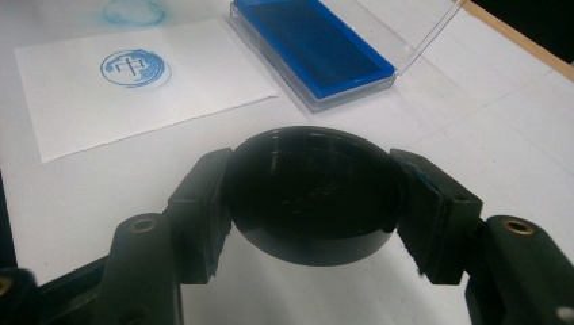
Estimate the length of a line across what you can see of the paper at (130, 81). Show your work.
Real span: about 14.7 cm
Edge pixels: (28, 106), (242, 54)
Span in pixels = sqrt((242 - 28)^2 + (106 - 54)^2) = 220 px
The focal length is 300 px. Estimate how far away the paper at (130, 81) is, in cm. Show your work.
Distance from the camera = focal length * real span / span in pixels = 300 * 14.7 / 220 = 20.0 cm
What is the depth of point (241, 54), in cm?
24.2
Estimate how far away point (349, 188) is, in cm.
9.9
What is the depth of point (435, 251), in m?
0.076
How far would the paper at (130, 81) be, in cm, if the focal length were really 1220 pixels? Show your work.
Distance from the camera = focal length * real span / span in pixels = 1220 * 14.7 / 220 = 81.5 cm
